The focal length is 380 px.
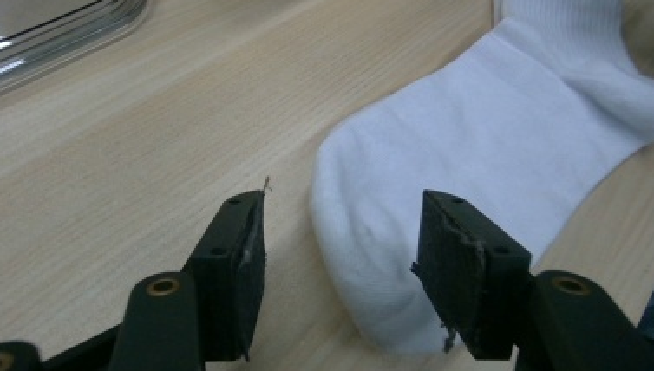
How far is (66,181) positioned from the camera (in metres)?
0.124

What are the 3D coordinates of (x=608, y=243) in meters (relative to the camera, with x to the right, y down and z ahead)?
(0.117, 0.024, 0.160)

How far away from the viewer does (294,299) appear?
12.2 centimetres

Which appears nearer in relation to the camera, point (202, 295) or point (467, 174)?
point (202, 295)

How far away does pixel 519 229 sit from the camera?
14.7 cm

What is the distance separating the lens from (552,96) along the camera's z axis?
19.2cm

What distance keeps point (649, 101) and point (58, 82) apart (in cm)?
25.7

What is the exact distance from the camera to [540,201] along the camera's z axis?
160 millimetres

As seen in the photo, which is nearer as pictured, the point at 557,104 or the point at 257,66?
the point at 257,66

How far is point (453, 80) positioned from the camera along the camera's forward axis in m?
0.183

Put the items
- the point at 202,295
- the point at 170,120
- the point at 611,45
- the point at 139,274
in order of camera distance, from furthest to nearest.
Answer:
the point at 611,45 > the point at 170,120 > the point at 139,274 > the point at 202,295

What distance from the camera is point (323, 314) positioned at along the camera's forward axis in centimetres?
12.2

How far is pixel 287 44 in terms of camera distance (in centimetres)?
17.3

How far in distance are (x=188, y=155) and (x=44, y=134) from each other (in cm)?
5.0

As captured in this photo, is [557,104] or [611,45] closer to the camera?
[557,104]

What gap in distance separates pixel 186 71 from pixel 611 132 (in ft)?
0.658

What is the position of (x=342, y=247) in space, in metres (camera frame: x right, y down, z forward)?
(0.004, 0.017, 0.105)

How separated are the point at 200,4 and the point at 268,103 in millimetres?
63

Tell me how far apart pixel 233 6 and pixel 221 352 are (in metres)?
0.161

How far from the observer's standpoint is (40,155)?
126 mm

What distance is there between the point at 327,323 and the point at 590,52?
205mm

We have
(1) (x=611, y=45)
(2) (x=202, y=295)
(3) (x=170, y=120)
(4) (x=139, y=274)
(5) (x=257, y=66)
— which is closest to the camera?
(2) (x=202, y=295)

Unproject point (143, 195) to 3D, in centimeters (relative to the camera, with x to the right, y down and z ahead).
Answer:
(-6.4, 0.3, 12.7)
